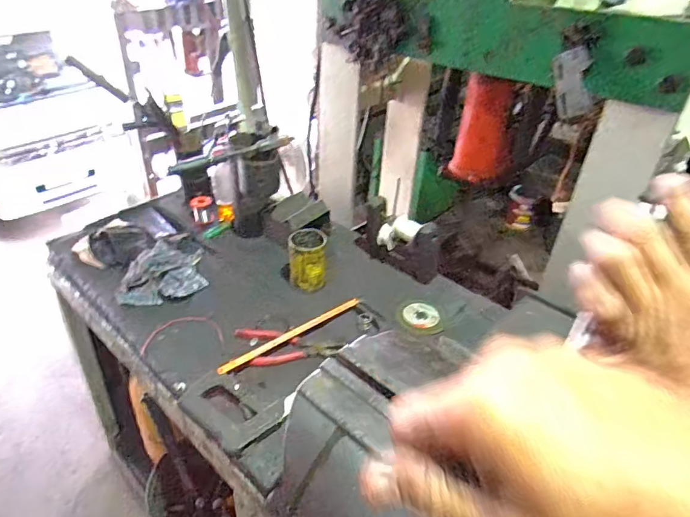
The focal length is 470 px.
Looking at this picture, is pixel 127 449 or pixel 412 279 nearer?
pixel 412 279

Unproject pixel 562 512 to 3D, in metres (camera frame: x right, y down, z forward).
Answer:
(0.064, 0.076, 0.147)

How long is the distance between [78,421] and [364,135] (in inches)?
57.59

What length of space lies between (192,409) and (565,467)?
66.1 centimetres

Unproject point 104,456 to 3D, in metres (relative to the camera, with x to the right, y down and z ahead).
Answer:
(-0.840, 0.694, 1.591)

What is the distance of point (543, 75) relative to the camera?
2.877 feet

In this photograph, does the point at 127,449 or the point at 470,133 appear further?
the point at 127,449

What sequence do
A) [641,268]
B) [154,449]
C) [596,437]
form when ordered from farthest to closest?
[154,449], [641,268], [596,437]

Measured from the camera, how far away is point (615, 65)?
2.580 ft

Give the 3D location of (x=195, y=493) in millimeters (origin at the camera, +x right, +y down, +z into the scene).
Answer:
(-367, 572, 1126)

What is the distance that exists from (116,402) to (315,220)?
865 millimetres

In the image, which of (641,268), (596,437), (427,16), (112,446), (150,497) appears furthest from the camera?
(112,446)

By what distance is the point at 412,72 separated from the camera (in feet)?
4.741

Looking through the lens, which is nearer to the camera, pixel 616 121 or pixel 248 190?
pixel 616 121

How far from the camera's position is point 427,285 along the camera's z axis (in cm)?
103.9

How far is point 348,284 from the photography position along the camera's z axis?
1022 mm

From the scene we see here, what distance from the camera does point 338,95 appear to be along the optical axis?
126.1cm

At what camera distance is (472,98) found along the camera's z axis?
111.5cm

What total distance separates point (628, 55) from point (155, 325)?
0.928 metres

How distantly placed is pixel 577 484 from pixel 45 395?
206.4cm

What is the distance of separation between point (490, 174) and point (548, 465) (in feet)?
3.616

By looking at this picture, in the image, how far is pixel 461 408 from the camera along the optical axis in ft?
0.559

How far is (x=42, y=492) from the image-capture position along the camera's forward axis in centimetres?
148.7
